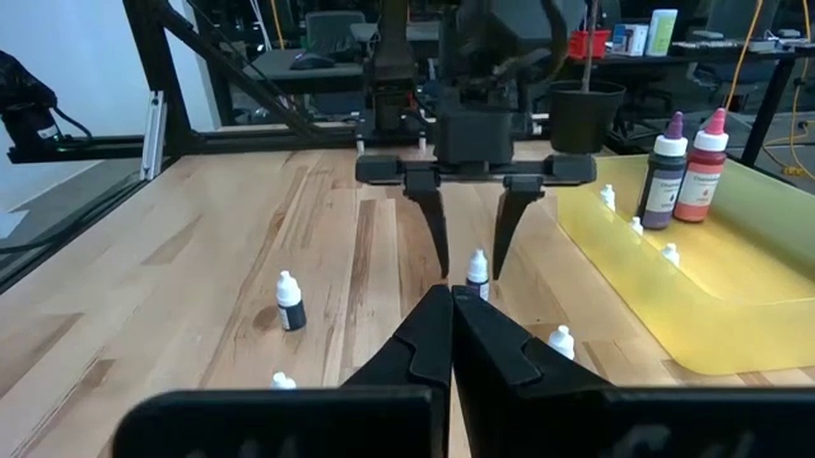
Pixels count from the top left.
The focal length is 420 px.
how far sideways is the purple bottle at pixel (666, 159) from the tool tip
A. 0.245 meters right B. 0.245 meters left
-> A. 0.245 meters right
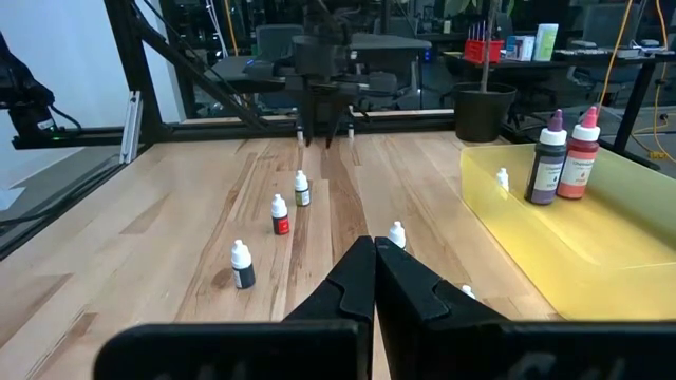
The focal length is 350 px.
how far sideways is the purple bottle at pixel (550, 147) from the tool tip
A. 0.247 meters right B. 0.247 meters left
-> A. 0.247 meters right
